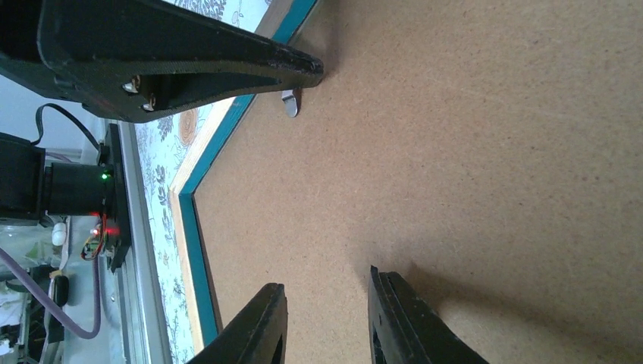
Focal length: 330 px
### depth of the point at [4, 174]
roughly 31.0 centimeters

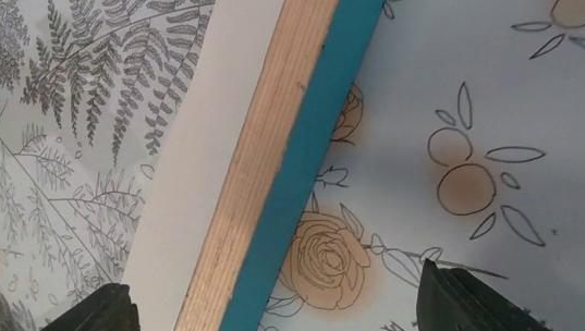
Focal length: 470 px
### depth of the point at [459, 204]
roughly 10.7 centimeters

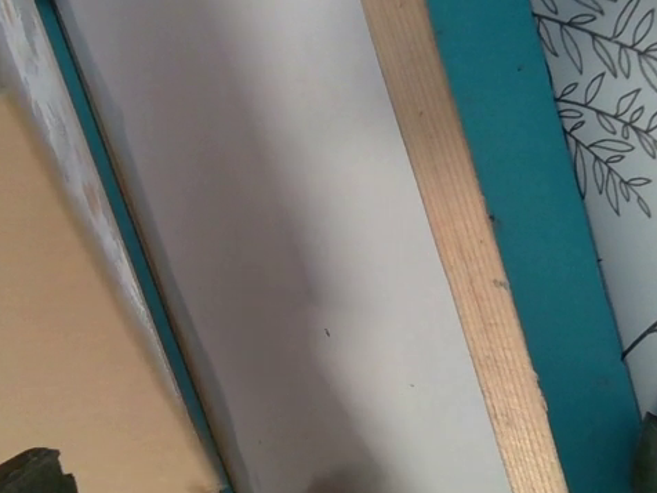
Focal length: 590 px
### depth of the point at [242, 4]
roughly 17.1 centimeters

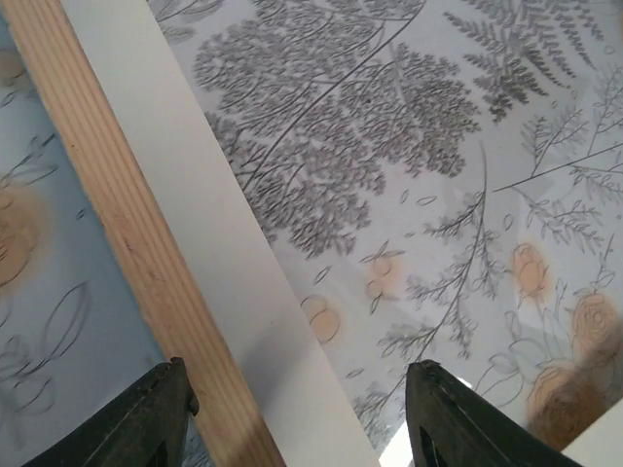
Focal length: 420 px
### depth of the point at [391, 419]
roughly 13.6 centimeters

